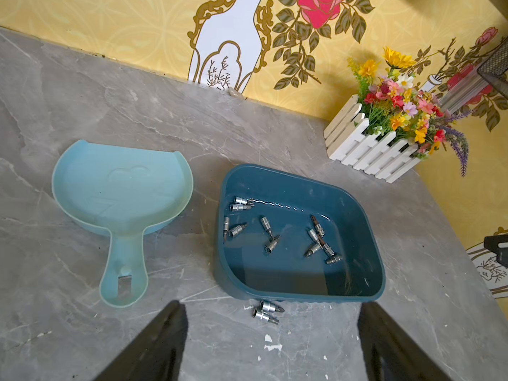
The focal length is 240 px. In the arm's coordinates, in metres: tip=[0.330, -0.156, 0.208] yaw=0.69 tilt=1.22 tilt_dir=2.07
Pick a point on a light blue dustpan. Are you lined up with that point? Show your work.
Light blue dustpan: at (122, 190)
Spot straight below the gripper: (176, 363)
Gap right in the image ≈ -0.105 m
Gap up in the image ≈ 0.163 m
Image right, in the arm's axes = (cos(yaw), sin(yaw)) = (cos(0.69), sin(0.69)) = (0.771, 0.637)
Image up, in the arm's axes = (-sin(yaw), cos(yaw)) = (-0.637, 0.771)
Move = gap right · image right + gap up · image up = -0.105 · (0.771, 0.637) + 0.163 · (-0.637, 0.771) = (-0.185, 0.059) m
Goal = tip + move = (0.330, -0.156) + (-0.185, 0.059) = (0.145, -0.097) m
Length of the move = √((-0.185)² + 0.059²) = 0.194 m
Lined up (within 0.02 m)? 0.194 ≥ 0.02, so no
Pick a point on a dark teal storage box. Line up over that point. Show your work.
Dark teal storage box: at (280, 275)
Spot straight below the gripper: (176, 363)
Gap right in the image ≈ 0.118 m
Gap up in the image ≈ 0.098 m
Image right, in the arm's axes = (cos(yaw), sin(yaw)) = (cos(0.69), sin(0.69)) = (0.771, 0.637)
Image up, in the arm's axes = (-sin(yaw), cos(yaw)) = (-0.637, 0.771)
Move = gap right · image right + gap up · image up = 0.118 · (0.771, 0.637) + 0.098 · (-0.637, 0.771) = (0.029, 0.151) m
Goal = tip + move = (0.330, -0.156) + (0.029, 0.151) = (0.359, -0.005) m
Length of the move = √(0.029² + 0.151²) = 0.154 m
Lined up already (within 0.02 m)? 0.154 ≥ 0.02, so no
